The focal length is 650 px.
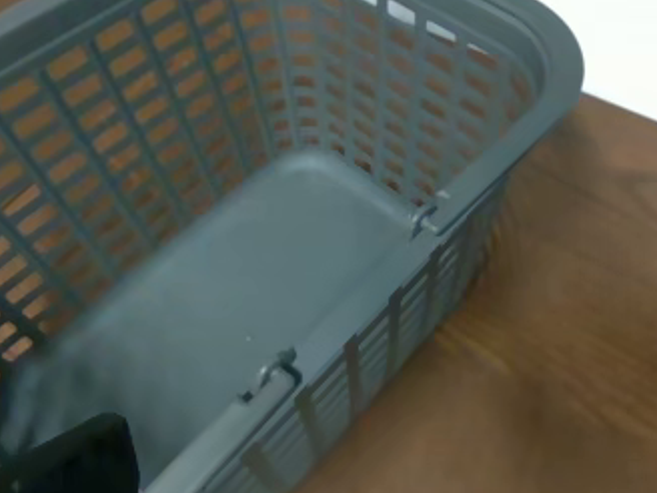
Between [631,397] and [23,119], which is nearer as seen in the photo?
[23,119]

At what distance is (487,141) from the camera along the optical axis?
0.45m

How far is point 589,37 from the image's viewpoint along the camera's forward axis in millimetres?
651

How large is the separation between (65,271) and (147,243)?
0.07m

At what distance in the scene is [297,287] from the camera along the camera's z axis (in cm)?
58.5

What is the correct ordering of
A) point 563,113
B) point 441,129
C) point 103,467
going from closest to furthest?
point 103,467
point 563,113
point 441,129

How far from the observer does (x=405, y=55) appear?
468 mm

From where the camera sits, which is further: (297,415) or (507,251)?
(507,251)

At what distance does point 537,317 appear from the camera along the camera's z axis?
567 mm

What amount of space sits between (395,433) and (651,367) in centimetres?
22.8

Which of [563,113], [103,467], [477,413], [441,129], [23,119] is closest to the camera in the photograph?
[103,467]

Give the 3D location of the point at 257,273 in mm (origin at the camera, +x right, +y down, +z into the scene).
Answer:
(-60, 23, 594)

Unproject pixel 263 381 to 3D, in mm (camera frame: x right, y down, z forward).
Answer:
(-24, 53, 266)

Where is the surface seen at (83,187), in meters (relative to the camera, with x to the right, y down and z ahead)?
(-0.174, -0.043, 0.504)

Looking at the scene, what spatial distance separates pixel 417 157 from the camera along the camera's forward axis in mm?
541

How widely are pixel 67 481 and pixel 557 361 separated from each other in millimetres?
512

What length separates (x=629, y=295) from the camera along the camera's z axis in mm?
566

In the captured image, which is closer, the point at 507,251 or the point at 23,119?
the point at 23,119

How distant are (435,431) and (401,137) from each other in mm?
244

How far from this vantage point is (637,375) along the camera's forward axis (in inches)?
20.76

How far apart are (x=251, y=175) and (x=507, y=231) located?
9.85 inches

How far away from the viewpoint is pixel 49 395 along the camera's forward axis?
55.2 cm

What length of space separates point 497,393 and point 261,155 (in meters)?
0.30
